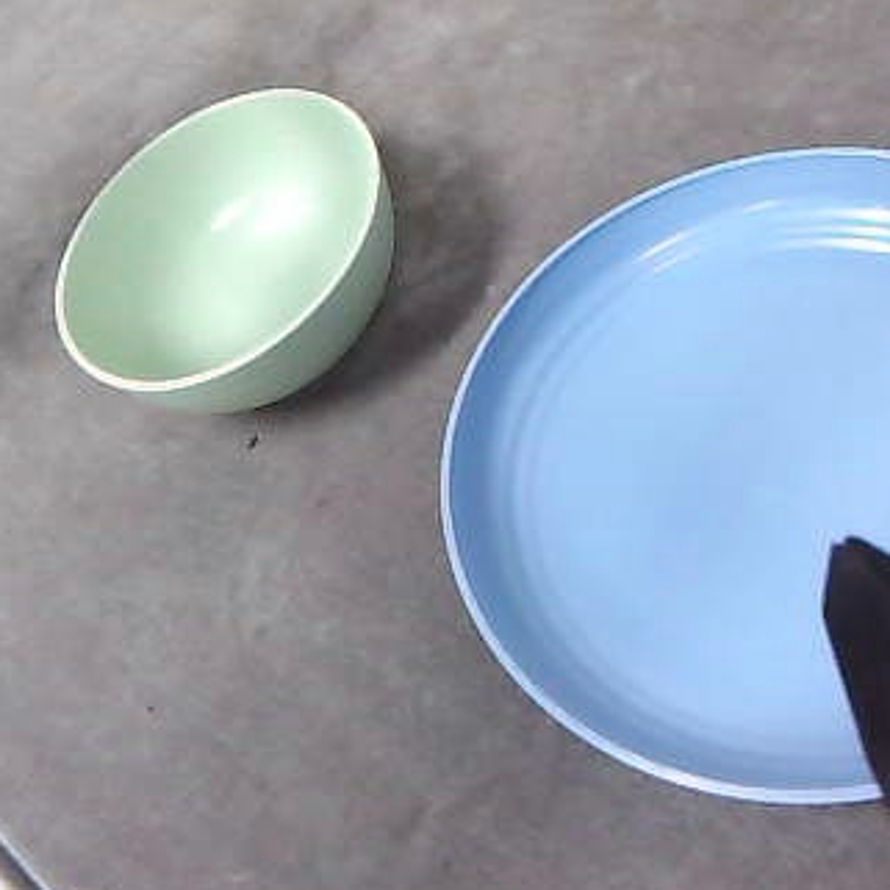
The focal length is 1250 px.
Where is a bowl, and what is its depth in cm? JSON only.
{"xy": [223, 270], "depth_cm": 51.7}
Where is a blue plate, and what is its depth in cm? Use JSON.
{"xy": [797, 353], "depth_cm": 37.9}
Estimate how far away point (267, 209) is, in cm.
51.8
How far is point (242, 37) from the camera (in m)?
0.615
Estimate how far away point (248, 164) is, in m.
0.518
